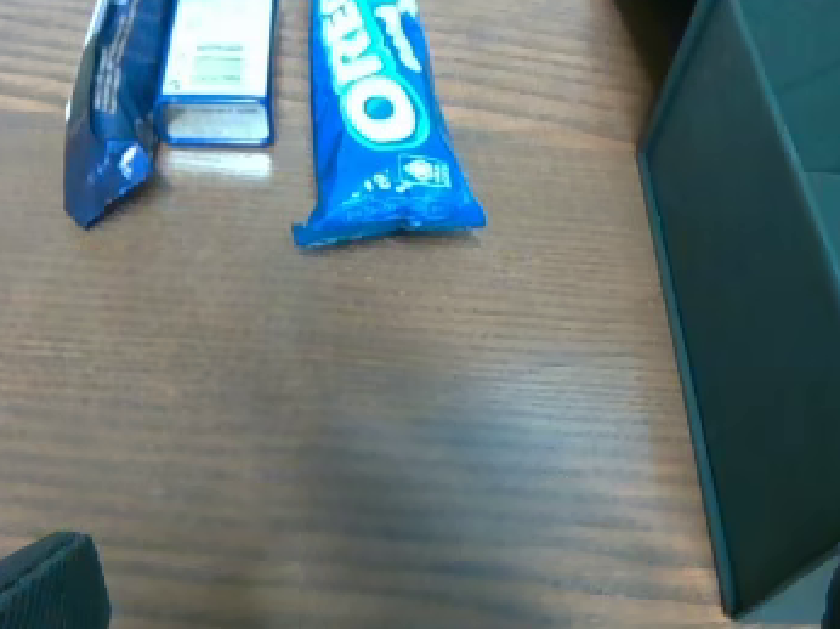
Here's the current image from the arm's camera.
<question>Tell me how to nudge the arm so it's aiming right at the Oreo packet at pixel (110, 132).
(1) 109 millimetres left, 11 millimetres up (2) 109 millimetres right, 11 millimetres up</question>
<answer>(1) 109 millimetres left, 11 millimetres up</answer>
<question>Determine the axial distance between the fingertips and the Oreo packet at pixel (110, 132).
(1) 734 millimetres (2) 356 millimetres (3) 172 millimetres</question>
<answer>(3) 172 millimetres</answer>
